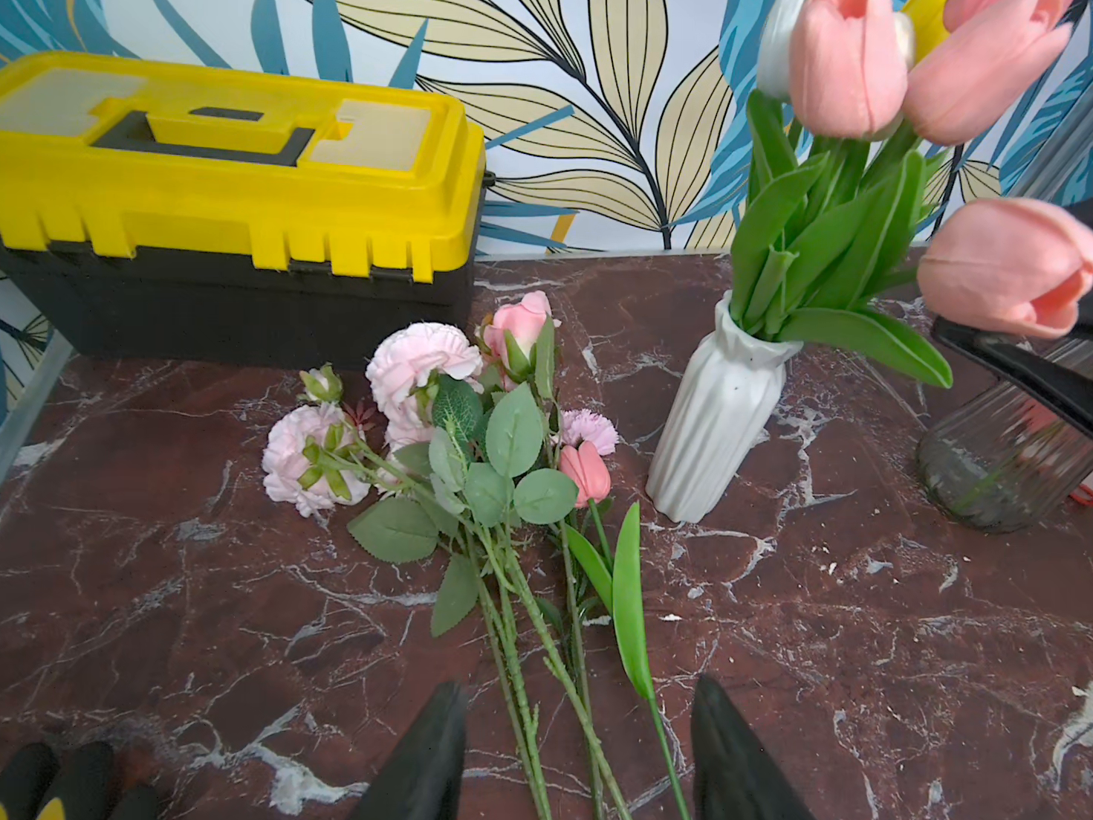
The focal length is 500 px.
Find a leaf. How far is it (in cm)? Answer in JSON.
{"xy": [394, 531], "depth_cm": 36.8}
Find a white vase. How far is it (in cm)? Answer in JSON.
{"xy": [732, 385], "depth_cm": 29.6}
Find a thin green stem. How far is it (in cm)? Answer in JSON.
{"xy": [657, 717], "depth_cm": 31.5}
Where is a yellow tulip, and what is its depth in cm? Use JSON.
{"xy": [925, 7], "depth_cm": 18.7}
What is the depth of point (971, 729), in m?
0.34
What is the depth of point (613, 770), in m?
0.30
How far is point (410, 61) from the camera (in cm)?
46.4
